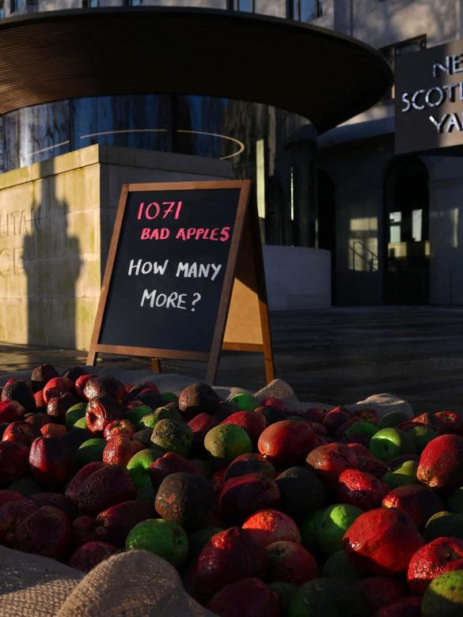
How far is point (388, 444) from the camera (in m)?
2.285
